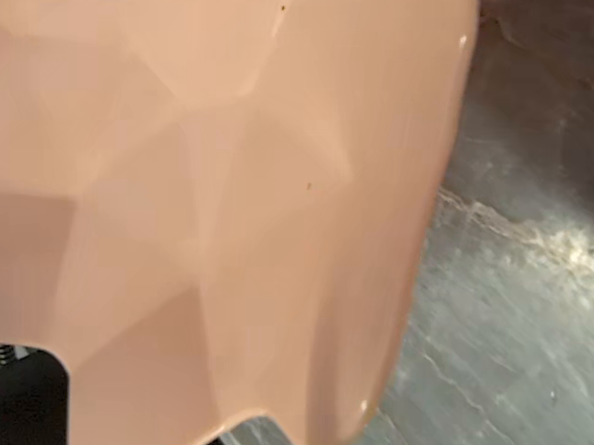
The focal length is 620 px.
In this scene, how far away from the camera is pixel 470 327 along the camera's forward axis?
164mm

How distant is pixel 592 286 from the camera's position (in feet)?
0.46

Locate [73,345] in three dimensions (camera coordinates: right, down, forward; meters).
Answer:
(-0.069, 0.035, 0.196)

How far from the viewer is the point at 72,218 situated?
0.709ft

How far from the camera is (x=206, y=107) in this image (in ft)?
0.64

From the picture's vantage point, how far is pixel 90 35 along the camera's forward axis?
0.711 feet

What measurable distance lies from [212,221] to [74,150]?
6.9 cm

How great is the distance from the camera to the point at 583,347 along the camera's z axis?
146 mm

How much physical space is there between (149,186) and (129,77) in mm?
38

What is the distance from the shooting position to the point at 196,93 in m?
0.20

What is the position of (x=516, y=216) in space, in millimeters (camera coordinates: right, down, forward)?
(51, -2, 148)

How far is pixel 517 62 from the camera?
13.7 centimetres

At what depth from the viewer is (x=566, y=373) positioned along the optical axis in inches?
5.92

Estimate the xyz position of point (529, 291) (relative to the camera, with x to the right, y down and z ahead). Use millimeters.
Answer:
(55, 14, 151)
